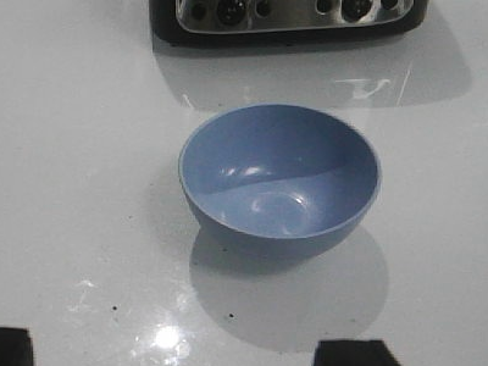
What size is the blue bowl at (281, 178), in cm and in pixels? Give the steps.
Actual size ≈ 13.0 cm
Edges: (181, 181), (378, 181)
Size in pixels = 378 − 181 = 197 px
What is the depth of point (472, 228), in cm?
43.1
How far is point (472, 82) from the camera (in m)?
0.545
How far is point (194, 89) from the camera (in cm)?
55.7
